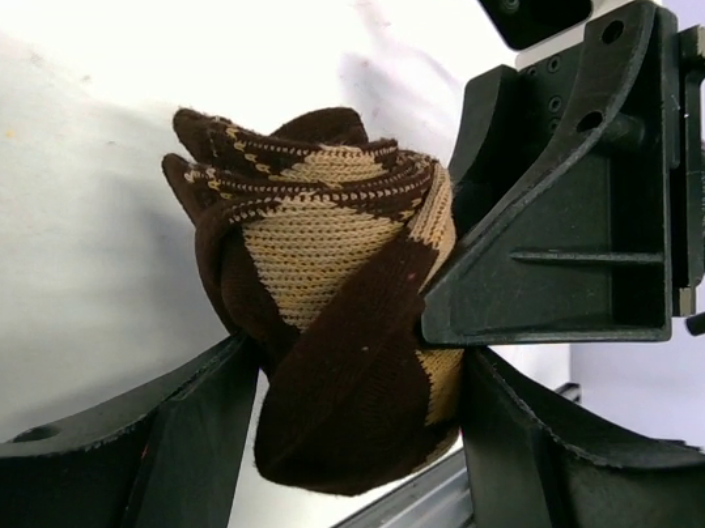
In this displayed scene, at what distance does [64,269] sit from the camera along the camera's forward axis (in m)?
0.155

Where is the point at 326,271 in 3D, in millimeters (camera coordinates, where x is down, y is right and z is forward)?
(2, -5, 106)

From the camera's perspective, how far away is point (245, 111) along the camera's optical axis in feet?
0.714

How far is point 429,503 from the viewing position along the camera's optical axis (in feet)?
1.100

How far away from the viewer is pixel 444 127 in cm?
37.8

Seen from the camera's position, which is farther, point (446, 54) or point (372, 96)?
point (446, 54)

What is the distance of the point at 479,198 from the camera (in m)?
0.167

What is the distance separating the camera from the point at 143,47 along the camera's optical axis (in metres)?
0.180

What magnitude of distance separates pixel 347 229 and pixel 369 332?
0.022 m

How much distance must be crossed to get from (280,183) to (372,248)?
2.3cm

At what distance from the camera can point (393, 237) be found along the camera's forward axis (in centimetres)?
10.8

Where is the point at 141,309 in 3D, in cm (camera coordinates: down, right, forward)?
(1.5, -7.1, 17.6)

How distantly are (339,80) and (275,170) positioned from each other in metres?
0.184

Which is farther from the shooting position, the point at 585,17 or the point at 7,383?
the point at 585,17

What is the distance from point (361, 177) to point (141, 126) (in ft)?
0.350

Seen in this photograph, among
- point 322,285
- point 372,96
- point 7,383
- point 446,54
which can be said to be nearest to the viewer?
point 322,285

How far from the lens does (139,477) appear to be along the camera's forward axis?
77 millimetres

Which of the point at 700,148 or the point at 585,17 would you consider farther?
the point at 585,17

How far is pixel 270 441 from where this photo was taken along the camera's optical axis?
111 millimetres

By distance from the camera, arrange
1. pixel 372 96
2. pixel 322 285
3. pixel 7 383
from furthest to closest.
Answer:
pixel 372 96 → pixel 7 383 → pixel 322 285

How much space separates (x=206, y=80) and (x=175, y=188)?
0.318 ft

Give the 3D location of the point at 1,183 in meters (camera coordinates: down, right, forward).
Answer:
(-0.022, -0.096, 0.143)

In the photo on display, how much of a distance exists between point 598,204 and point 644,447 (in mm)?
100
